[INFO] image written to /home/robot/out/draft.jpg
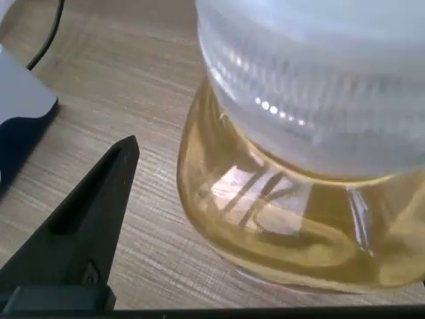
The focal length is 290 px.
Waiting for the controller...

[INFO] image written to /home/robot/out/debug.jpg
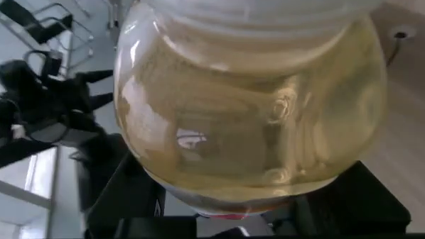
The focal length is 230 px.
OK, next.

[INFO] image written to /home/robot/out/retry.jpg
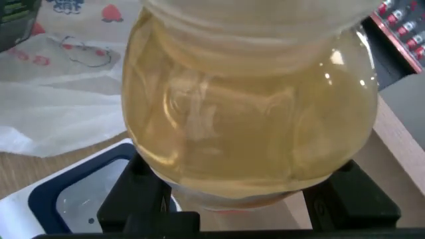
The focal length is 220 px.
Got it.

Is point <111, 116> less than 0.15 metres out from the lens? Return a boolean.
false
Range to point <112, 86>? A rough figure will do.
approx. 0.34 metres
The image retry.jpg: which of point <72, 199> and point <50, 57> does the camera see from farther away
point <50, 57>
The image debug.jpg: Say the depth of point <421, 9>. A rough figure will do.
approx. 0.62 metres
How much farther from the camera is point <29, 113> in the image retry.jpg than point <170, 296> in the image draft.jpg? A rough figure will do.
0.03 metres
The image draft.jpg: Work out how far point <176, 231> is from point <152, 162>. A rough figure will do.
approx. 0.06 metres
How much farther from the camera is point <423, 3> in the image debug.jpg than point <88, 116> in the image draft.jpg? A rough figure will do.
0.33 metres
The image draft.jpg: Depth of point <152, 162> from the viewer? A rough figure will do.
approx. 0.24 metres
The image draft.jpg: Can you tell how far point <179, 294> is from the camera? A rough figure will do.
approx. 0.19 metres
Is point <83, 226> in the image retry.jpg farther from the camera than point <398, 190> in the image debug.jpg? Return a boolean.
false
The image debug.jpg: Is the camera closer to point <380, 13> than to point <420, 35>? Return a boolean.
false
